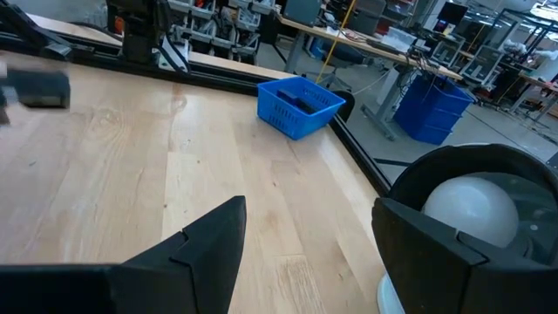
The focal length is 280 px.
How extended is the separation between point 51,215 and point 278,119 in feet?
1.07

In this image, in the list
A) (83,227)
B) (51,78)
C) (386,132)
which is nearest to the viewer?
(51,78)

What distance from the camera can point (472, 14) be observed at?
440.9cm

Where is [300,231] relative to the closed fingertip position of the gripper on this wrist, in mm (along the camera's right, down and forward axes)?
(12, 63, 208)

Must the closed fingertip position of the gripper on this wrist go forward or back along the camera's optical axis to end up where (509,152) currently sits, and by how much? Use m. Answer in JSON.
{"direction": "forward", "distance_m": 0.068}

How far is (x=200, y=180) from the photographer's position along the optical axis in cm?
33.2

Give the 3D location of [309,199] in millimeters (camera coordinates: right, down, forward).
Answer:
(37, 52, 366)

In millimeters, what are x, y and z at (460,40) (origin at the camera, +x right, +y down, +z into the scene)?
(2953, -1935, 4568)

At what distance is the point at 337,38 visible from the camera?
6.661 feet

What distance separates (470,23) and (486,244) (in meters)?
5.71

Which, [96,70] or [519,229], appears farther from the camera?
[96,70]

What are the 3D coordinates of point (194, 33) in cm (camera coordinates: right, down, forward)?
(-57.9, -85.0, 190.4)

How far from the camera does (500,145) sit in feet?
0.59

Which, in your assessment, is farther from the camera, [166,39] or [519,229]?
[166,39]

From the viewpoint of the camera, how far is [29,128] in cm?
31.1

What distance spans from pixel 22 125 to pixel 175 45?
12.05 inches

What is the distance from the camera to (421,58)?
8.263 feet

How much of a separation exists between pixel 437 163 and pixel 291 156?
247 millimetres

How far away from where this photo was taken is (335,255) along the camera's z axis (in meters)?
0.30

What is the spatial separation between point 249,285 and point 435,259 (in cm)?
20.9

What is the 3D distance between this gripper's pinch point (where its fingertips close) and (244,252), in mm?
183

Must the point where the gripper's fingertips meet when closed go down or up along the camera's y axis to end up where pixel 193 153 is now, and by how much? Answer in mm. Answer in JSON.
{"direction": "up", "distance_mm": 25}

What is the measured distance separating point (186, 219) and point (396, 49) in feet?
8.80

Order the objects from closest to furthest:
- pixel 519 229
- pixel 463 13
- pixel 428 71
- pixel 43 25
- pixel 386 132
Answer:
pixel 519 229 < pixel 43 25 < pixel 428 71 < pixel 386 132 < pixel 463 13

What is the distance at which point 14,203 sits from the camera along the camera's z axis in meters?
0.24

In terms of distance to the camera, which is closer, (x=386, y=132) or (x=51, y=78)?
(x=51, y=78)

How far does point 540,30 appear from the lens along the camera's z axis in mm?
4134
